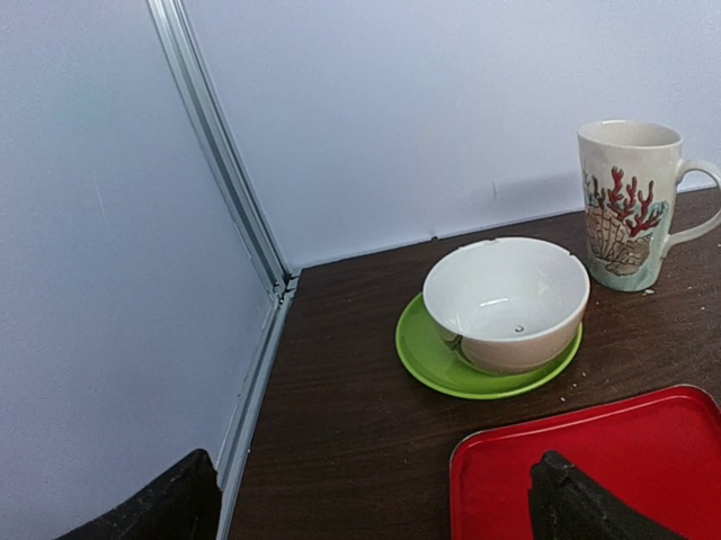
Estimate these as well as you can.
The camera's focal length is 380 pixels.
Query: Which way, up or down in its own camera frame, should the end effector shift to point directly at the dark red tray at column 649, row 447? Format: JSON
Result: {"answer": "down"}
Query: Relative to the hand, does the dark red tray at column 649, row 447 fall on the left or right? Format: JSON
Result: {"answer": "right"}
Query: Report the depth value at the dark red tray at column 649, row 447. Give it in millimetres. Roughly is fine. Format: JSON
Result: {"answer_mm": 178}
